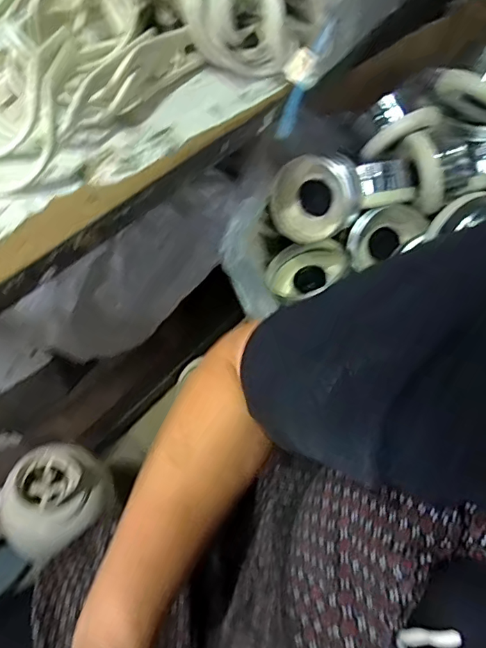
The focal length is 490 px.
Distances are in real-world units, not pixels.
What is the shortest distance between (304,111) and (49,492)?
0.76m

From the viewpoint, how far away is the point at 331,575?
0.27 metres

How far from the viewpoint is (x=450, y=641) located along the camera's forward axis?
20.5 centimetres

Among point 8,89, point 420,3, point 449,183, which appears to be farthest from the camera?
point 449,183

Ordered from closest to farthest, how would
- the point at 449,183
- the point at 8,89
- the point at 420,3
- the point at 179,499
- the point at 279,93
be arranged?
1. the point at 179,499
2. the point at 8,89
3. the point at 279,93
4. the point at 420,3
5. the point at 449,183

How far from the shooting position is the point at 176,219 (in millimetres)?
922

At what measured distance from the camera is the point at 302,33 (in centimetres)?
72.1

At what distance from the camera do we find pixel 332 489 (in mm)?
314

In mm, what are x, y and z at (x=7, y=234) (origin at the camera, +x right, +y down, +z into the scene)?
(-247, -93, 499)

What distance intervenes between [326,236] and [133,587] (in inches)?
31.10

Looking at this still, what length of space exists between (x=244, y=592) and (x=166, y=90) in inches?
25.34

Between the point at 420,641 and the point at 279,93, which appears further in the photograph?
the point at 279,93

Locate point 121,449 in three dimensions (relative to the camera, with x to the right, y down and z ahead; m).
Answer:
(-0.234, 0.241, 0.924)

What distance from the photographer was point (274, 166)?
0.88m

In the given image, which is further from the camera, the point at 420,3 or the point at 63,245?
the point at 420,3

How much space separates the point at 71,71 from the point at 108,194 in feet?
0.61

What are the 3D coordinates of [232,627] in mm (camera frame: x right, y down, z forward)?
(-9, 241, 387)

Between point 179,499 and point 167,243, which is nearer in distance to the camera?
point 179,499

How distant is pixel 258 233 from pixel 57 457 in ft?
1.62

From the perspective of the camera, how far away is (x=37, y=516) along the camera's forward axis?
597mm

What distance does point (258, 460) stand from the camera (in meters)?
0.35

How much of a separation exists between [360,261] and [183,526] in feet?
2.37

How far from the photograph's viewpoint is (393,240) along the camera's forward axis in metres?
0.96
